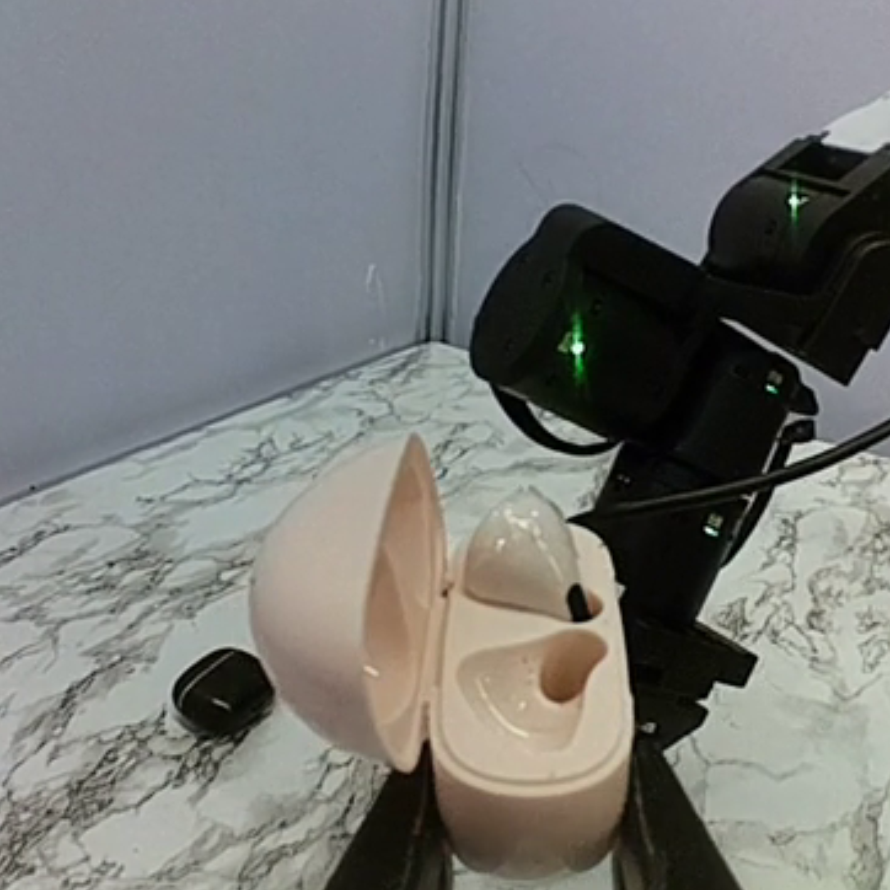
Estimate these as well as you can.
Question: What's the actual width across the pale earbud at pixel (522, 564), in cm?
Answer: 1.2 cm, roughly.

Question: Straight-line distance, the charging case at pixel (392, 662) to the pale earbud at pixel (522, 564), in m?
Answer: I get 0.021 m.

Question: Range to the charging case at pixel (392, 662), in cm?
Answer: I'd estimate 7.8 cm.

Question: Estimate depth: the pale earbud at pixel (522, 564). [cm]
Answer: Around 9.3 cm.

